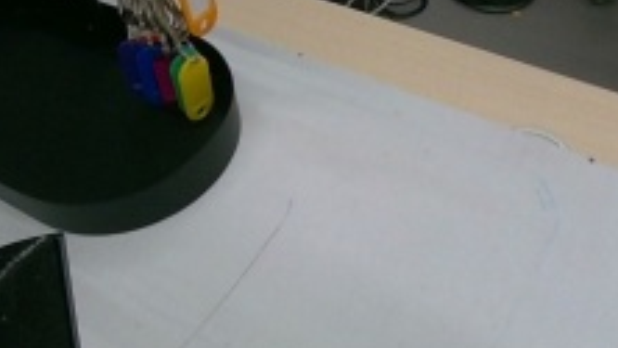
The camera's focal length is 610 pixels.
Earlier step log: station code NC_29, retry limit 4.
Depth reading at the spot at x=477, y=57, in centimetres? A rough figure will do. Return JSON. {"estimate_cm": 44}
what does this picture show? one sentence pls It shows keys with colorful tags on a black rounded object, on a white surface with a light wood-toned edge.
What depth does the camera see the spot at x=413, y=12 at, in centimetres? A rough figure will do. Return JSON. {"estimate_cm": 153}
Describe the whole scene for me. A bunch of keys with colored plastic tags sits at the upper left on a black, rounded object, which rests on a white surface with a thin dark line on it. A light wood-colored strip runs along the far side, with a gray area and some dark cables beyond it. Part of another dark object shows in the lower left corner.
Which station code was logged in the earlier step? The logged station code was NC_29.
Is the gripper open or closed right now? I can't tell, since no gripper fingers are clearly visible in this view.
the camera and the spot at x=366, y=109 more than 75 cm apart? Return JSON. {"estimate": false}
